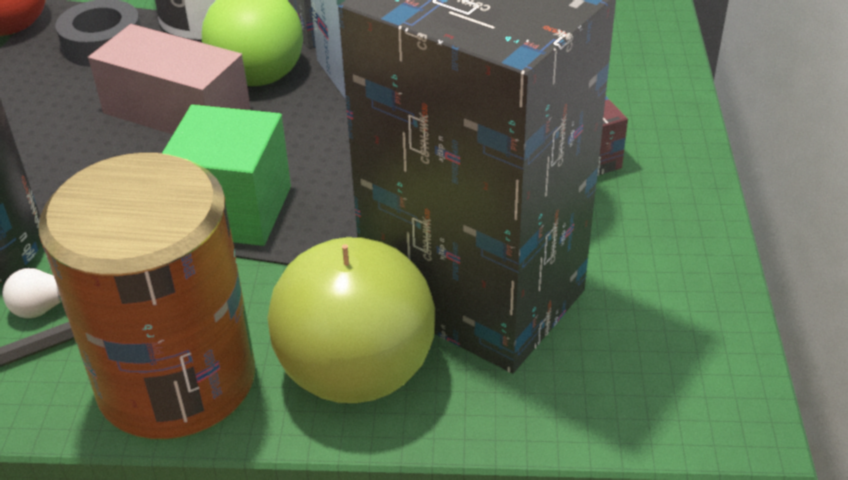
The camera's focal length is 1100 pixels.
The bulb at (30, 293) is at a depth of 53.4 cm.
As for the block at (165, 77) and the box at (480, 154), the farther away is the block.
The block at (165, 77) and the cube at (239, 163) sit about 11.0 cm from each other.
